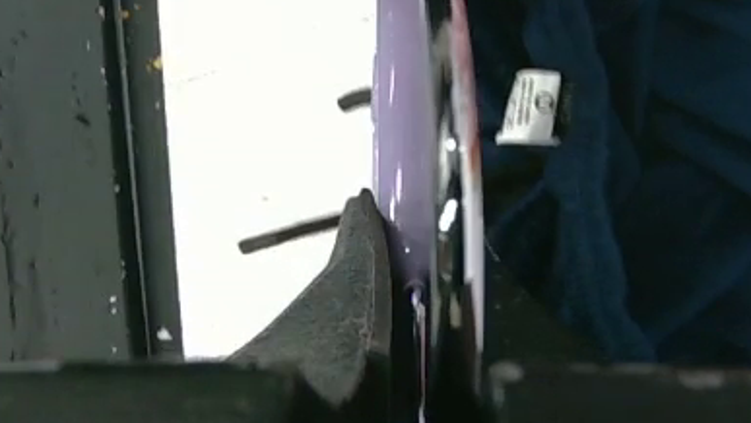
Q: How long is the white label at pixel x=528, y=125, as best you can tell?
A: 3.2 centimeters
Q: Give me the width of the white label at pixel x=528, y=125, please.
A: 2.1 centimeters
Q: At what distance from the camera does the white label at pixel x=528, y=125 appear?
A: 32.3 centimeters
